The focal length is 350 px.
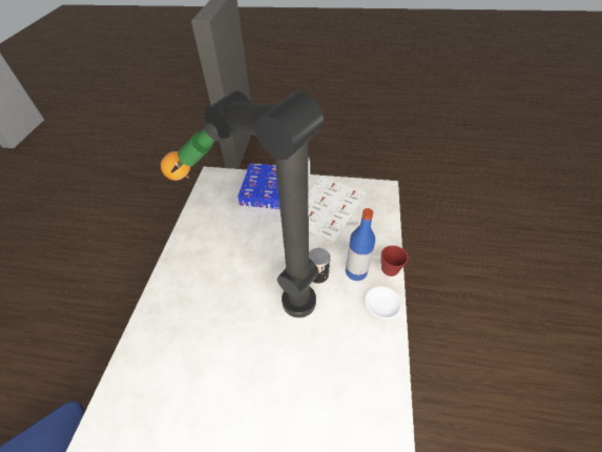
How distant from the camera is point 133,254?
210.0 cm

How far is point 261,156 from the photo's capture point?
8.873 feet

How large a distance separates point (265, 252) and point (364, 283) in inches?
14.33

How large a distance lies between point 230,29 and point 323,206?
1.481 m

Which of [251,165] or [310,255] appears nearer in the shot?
[310,255]

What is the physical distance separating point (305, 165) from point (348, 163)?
2025mm

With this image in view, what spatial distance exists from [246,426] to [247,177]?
0.912m

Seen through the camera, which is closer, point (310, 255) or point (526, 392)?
point (310, 255)

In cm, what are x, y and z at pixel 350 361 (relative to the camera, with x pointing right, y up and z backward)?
(14.2, -38.8, -99.6)

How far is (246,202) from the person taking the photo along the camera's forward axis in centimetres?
138.3

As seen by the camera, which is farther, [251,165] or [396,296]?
[251,165]

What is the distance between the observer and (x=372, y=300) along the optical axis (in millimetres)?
1114

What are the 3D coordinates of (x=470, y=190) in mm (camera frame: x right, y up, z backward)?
(1162, 242, -2417)

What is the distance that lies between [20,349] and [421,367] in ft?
6.604

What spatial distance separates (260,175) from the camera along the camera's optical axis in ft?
4.736

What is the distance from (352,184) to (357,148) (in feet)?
4.455

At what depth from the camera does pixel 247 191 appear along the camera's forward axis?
4.525 feet

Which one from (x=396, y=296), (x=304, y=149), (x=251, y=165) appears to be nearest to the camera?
(x=304, y=149)

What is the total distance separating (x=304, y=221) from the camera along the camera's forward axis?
2.556ft

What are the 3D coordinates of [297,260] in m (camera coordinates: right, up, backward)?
(-0.008, -0.087, -0.880)

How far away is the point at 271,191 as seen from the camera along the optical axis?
1377 millimetres

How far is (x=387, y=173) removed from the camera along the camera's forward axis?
2543 millimetres

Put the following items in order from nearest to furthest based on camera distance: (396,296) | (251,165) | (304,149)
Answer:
(304,149)
(396,296)
(251,165)
